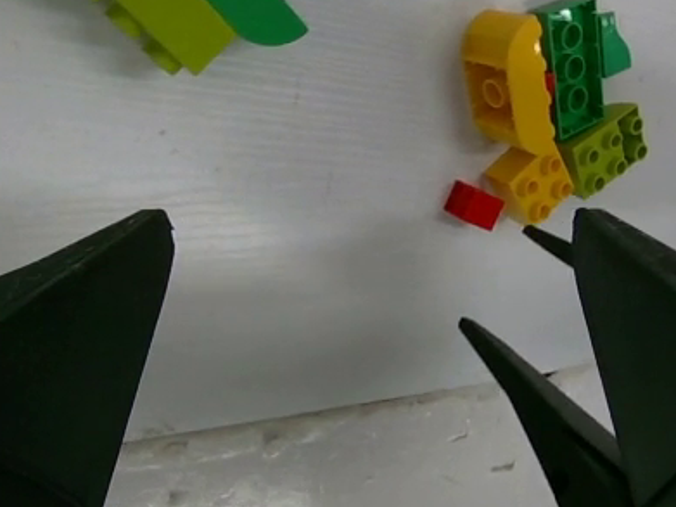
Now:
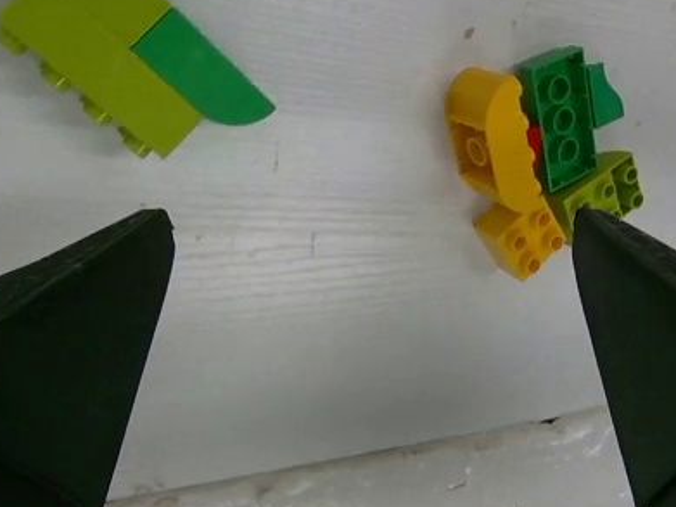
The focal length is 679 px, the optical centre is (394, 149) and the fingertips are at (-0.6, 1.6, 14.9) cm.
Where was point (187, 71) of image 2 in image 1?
out of view
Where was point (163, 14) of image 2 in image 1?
out of view
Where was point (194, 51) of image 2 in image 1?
out of view
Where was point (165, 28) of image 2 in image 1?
out of view
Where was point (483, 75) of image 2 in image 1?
[502, 17]
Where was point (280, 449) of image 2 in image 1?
[290, 396]
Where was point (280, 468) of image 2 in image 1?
[289, 414]
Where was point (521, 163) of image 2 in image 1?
[538, 105]
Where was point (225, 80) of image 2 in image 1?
out of view
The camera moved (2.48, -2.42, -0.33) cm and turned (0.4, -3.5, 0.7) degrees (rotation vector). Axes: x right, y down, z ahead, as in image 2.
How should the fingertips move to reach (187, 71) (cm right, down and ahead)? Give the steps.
In image 1: out of view, so can't triangulate
Depth by eye ~ 21.4 cm
Right of the camera = (x - centre x) * depth / focal length = (187 - 394) * 21.4 / 679 = -6.5 cm
Down from the camera = (y - centre y) * depth / focal length = (71 - 149) * 21.4 / 679 = -2.5 cm
From the fingertips = (right, down, depth) - fingertips = (-6.5, -2.5, 21.4) - (-0.6, 1.6, 14.9) = (-5.9, -4.1, 6.5) cm
Between the fingers? no
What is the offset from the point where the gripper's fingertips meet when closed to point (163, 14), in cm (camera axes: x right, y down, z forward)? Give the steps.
In image 1: out of view, so can't triangulate
Depth by eye ~ 20.6 cm
Right of the camera = (x - centre x) * depth / focal length = (163 - 394) * 20.6 / 679 = -7.0 cm
Down from the camera = (y - centre y) * depth / focal length = (14 - 149) * 20.6 / 679 = -4.1 cm
From the fingertips = (right, down, depth) - fingertips = (-7.0, -4.1, 20.6) - (-0.6, 1.6, 14.9) = (-6.4, -5.7, 5.7) cm
Between the fingers? no
